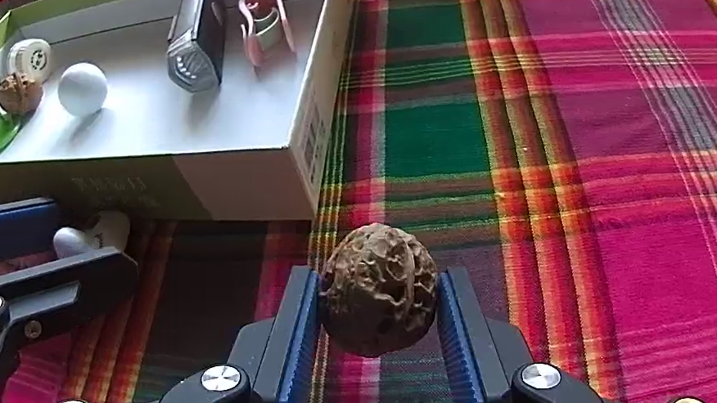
Estimate how far the walnut at pixel (379, 279) lies from the cardboard box at pixel (234, 150) in the physical scene. (Unit: m)
Answer:
0.059
Does a 0.06 meters opening suffice to grasp the walnut at pixel (379, 279) across its width? True or false?
Answer:
True
